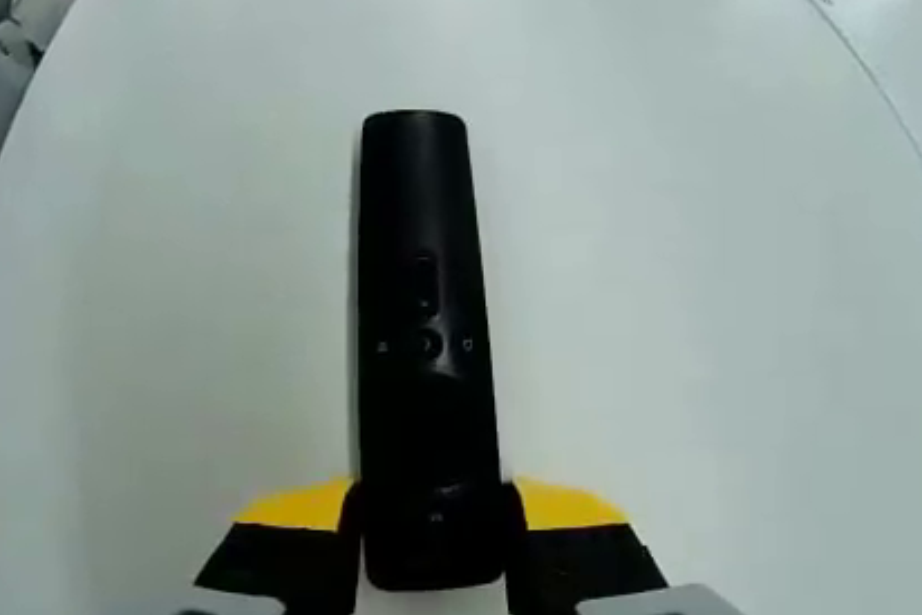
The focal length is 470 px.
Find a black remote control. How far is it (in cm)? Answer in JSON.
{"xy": [433, 504], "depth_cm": 10.7}
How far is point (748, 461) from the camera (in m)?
0.120
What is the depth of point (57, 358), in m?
0.138
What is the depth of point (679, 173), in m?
0.164
